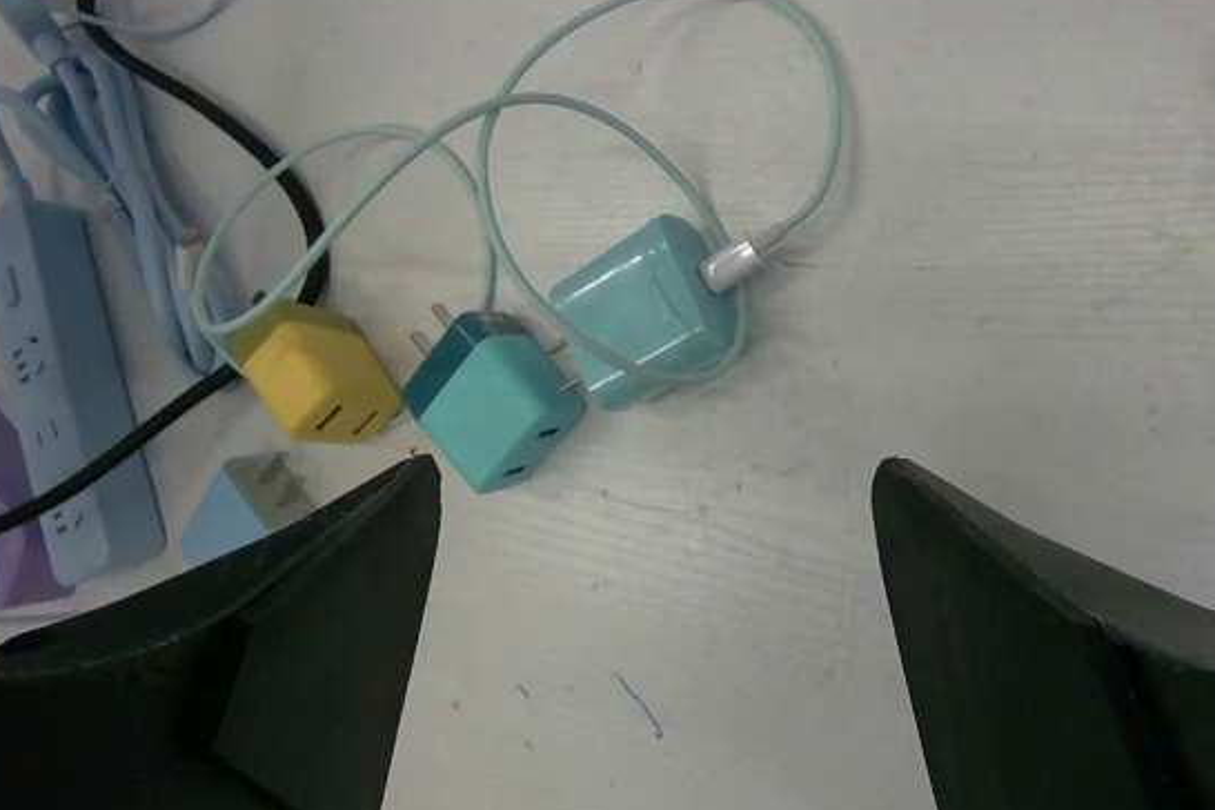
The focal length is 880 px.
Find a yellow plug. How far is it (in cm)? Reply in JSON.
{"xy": [305, 359], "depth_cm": 28.5}
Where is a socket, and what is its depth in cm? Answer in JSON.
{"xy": [74, 415], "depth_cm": 36.6}
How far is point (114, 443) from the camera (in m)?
0.375
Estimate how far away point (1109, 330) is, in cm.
21.1
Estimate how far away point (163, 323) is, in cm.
35.4
